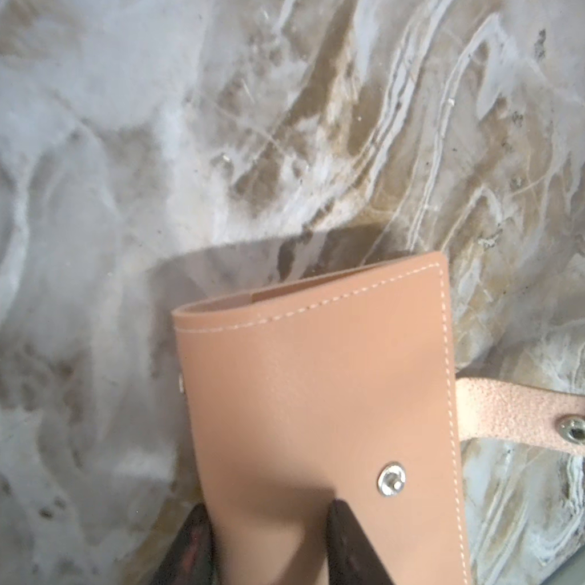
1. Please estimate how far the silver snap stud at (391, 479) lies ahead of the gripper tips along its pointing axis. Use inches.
Approximately 0.4 inches.
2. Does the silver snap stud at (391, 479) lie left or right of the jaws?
Right.
